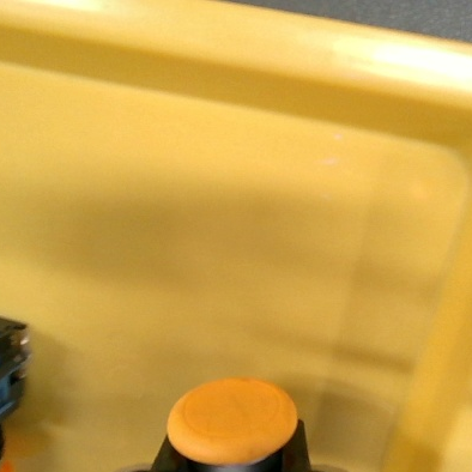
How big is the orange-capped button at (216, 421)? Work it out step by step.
True span ≈ 3.8 cm
Opposite edges: (167, 421), (297, 421)
Span in the image = 297 - 167 = 130 px
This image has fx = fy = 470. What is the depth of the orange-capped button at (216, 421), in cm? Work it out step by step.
Distance from the camera = focal length * true span / span in the image = 470 * 3.8 / 130 = 13.7 cm
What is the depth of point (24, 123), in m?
0.164
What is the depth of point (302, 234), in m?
0.161
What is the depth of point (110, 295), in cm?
18.0
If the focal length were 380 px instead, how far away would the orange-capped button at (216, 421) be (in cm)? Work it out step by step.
Distance from the camera = focal length * true span / span in the image = 380 * 3.8 / 130 = 11.1 cm
